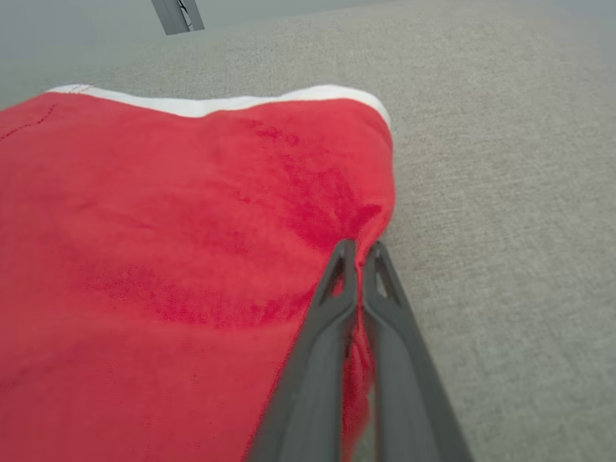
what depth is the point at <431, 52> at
About 24.1 cm
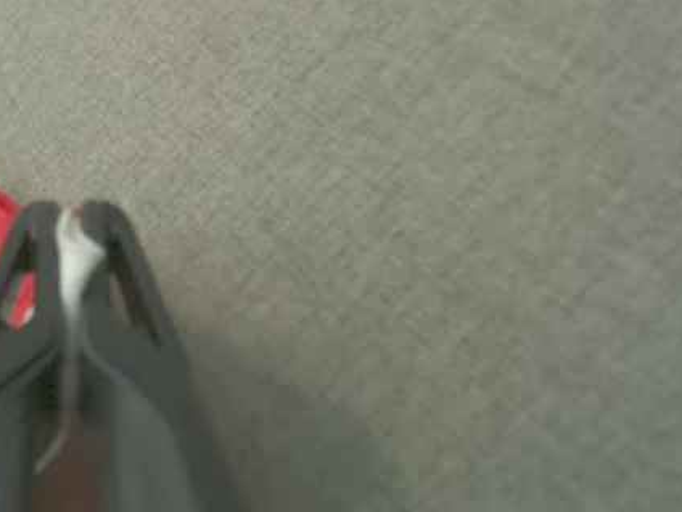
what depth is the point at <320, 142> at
About 15.9 cm
